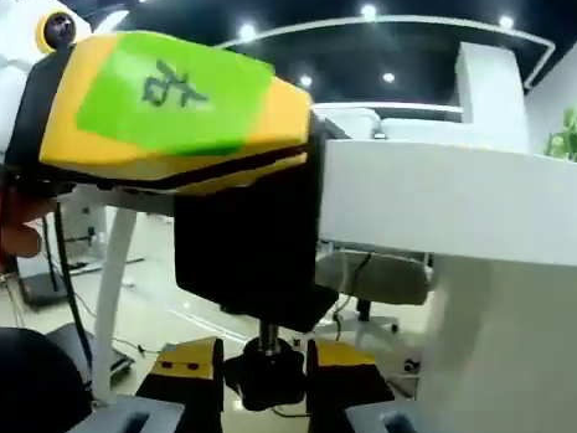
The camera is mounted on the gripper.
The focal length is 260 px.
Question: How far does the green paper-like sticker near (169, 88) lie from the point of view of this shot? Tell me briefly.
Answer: The green paper-like sticker near (169, 88) has a depth from the camera of 1.3 in.

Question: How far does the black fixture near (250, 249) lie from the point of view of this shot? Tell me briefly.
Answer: The black fixture near (250, 249) has a depth from the camera of 2.7 in.

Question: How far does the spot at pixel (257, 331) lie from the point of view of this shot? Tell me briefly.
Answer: The spot at pixel (257, 331) has a depth from the camera of 48.3 in.

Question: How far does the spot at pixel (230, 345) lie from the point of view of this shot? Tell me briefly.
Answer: The spot at pixel (230, 345) has a depth from the camera of 42.9 in.

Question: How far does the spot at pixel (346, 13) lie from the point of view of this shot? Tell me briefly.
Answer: The spot at pixel (346, 13) has a depth from the camera of 91.5 in.

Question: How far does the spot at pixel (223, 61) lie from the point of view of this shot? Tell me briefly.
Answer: The spot at pixel (223, 61) has a depth from the camera of 1.3 in.

